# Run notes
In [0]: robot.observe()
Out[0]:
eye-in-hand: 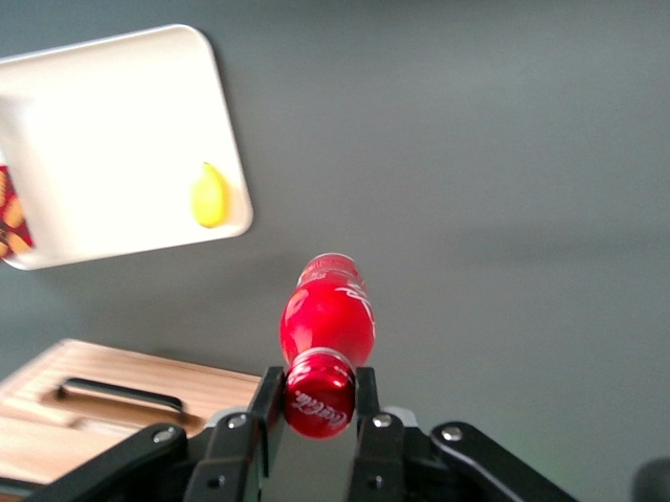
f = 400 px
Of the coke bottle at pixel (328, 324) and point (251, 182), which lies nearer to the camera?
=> coke bottle at pixel (328, 324)
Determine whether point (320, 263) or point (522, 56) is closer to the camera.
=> point (320, 263)
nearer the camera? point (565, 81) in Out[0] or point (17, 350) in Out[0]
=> point (565, 81) in Out[0]
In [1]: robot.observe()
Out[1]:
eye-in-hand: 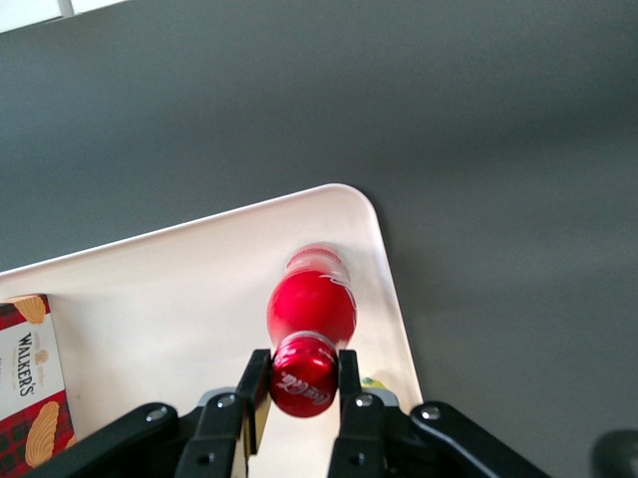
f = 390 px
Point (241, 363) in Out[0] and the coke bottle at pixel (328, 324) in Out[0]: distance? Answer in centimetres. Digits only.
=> 49
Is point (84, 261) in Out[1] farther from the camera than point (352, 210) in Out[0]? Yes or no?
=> No
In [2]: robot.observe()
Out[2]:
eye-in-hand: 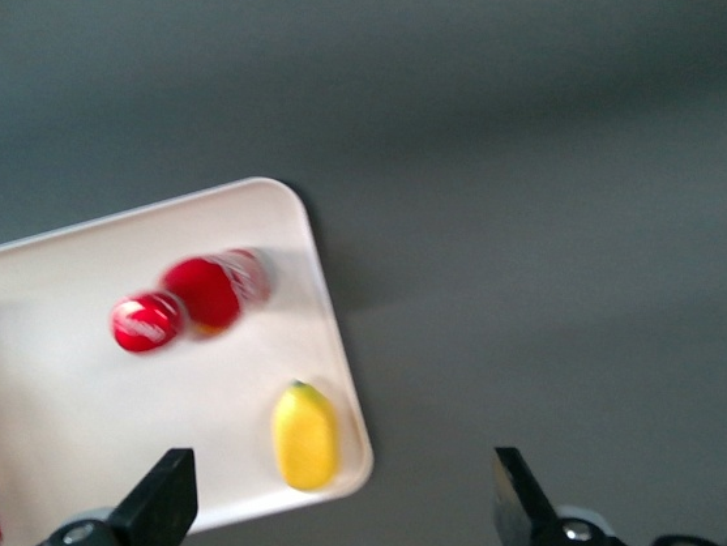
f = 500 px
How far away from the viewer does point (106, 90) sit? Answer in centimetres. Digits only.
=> 39
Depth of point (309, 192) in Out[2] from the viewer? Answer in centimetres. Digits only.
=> 40
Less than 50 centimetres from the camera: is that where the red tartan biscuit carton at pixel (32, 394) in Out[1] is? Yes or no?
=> Yes
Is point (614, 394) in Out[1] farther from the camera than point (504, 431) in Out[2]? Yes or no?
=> No
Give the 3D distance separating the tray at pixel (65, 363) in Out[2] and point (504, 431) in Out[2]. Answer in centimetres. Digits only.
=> 36
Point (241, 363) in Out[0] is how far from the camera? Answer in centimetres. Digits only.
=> 62
